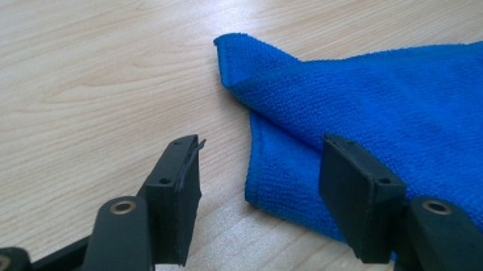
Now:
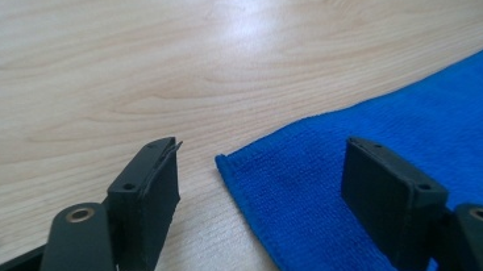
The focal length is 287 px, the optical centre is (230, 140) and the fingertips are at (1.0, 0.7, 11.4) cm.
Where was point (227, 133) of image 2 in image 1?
[150, 113]
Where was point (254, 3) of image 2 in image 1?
out of view
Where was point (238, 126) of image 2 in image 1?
[162, 106]
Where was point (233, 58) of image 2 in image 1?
[162, 43]
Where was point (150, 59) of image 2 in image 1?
[81, 52]
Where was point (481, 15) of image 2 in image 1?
out of view
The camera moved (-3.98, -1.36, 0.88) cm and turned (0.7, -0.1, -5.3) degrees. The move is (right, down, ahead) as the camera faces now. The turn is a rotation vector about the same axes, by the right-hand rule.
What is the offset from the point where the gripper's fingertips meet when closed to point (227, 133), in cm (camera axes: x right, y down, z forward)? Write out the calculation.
Match in image 1: (150, 113)
Lens distortion: small
Corrected for the turn = (150, 113) rotated by (-0.7, 0.1, 5.3) degrees = (153, 109)
Disparity in x = 153 − 227 = -74 px
Pixels from centre = 153 − 230 = -77 px
Depth = (focal length × move right − pixels from centre × move ahead) / disparity = (287 × (-3.98) − (-77) × 0.88) / (-74) = (-1142.26 − (-67.76)) / (-74) = -1074.5 / (-74) = 14.5 cm
Right of the camera = (x − centre x) × depth / focal length = (227 − 230) × 14.5 / 287 = -0.2 cm
Down from the camera = (y − centre y) × depth / focal length = (133 − 140) × 14.5 / 287 = -0.4 cm
From the fingertips = (right, down, depth) − fingertips = (-0.2, -0.4, 14.5) − (1.0, 0.7, 11.4) = (-1.2, -1.1, 3.1) cm
Is that point where the fingertips would close? no
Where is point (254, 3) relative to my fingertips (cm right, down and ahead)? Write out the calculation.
Match in image 1: out of view, so can't triangulate
Estimated depth ≈ 20.8 cm
Right of the camera ≈ 1.7 cm
Down from the camera ≈ -10.1 cm
From the fingertips = (right, down, depth) − fingertips = (1.7, -10.1, 20.8) − (1.0, 0.7, 11.4) = (0.7, -10.8, 9.4) cm
Is that point where the fingertips would close? no
